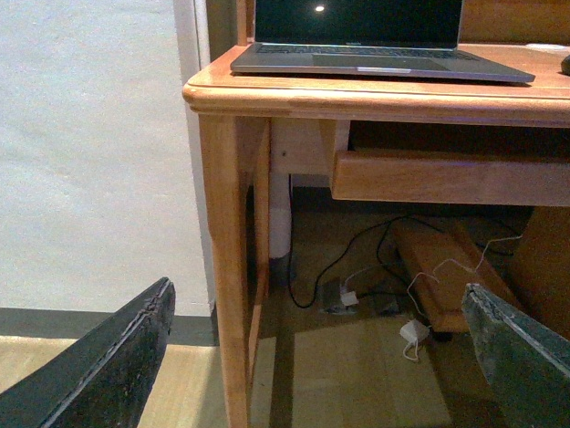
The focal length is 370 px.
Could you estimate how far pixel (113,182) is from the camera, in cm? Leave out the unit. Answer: 70
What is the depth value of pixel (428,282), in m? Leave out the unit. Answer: 1.03
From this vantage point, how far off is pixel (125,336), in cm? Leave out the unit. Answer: 7
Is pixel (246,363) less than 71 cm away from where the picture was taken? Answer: Yes.
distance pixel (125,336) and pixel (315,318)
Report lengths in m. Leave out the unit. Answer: 1.00
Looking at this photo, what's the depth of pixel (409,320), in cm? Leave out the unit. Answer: 102
